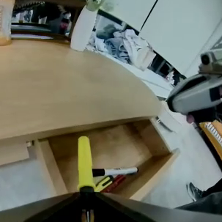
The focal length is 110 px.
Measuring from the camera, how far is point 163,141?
337 millimetres

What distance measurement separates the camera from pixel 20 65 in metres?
0.198

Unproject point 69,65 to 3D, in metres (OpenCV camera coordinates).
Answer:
(-0.110, -0.131, 0.295)

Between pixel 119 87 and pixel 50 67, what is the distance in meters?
0.188

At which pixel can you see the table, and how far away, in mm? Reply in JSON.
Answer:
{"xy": [15, 99], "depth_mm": 125}

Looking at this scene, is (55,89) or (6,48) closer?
(55,89)

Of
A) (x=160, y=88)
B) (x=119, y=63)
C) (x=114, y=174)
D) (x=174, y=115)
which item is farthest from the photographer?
(x=160, y=88)

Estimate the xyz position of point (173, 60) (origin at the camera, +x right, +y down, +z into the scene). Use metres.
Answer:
(1.133, -0.942, 1.956)

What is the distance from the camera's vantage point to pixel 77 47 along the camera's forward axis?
46.4 centimetres

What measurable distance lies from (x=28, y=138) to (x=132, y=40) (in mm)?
1374

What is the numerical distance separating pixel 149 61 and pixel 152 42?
1.200 feet

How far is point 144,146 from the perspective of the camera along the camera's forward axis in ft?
1.201

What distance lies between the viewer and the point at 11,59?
0.668ft

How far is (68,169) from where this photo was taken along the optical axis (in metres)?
0.186

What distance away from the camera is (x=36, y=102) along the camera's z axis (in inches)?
5.46

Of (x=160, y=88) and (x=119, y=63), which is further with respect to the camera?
(x=160, y=88)

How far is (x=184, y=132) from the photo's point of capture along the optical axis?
1.828m

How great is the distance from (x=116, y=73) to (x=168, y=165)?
343 mm
